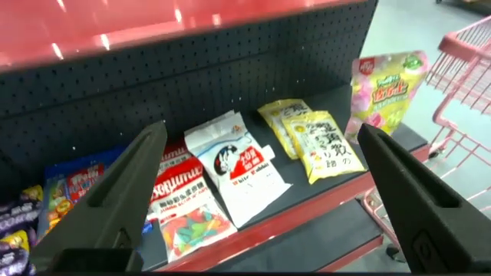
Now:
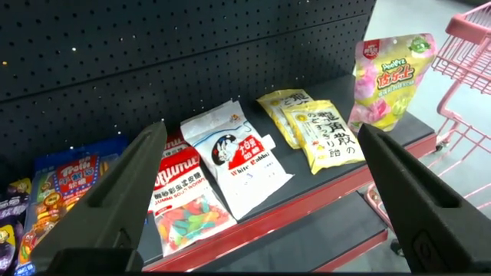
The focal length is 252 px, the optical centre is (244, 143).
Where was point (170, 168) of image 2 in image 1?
[174, 177]
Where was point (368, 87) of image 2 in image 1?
[364, 101]
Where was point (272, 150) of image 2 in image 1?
[272, 160]
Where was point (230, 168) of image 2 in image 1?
[231, 178]
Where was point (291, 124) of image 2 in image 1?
[290, 135]
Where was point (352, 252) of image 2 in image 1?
[349, 257]
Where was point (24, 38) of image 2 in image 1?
hidden
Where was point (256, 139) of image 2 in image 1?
[256, 150]
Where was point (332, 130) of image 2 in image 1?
[329, 141]
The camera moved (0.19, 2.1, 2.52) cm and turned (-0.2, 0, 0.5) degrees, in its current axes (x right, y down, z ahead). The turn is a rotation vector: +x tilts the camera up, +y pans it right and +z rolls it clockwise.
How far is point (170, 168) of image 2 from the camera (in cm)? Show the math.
Match in image 1: (174, 177)
Lens distortion: small
Corrected for the turn = (174, 177) rotated by (0.2, 0, -0.5) degrees = (174, 177)
Disparity in y = 177 - 168 = 9 px, too small to triangulate
Depth by eye ≈ 46.0 cm
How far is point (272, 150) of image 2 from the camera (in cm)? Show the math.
Match in image 1: (272, 160)
Lens distortion: small
Corrected for the turn = (272, 160) rotated by (0.2, 0, -0.5) degrees = (272, 159)
Disparity in y = 159 - 150 = 9 px, too small to triangulate
Depth by eye ≈ 54.9 cm
